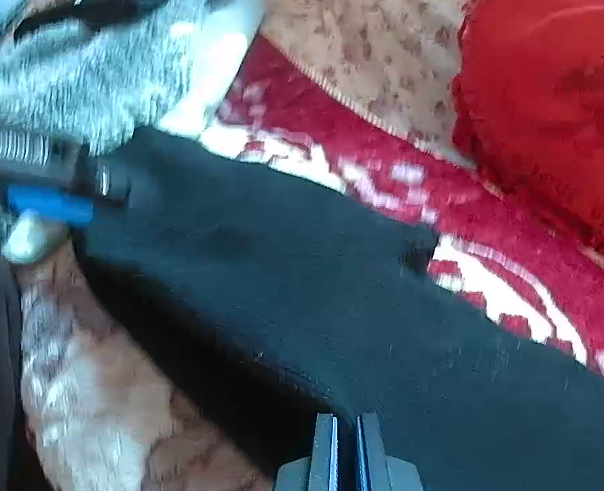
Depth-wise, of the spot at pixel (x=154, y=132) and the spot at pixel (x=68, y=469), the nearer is the spot at pixel (x=68, y=469).
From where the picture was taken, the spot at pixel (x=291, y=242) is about 0.224 m away.
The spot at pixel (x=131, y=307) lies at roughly 0.230 m from the camera.
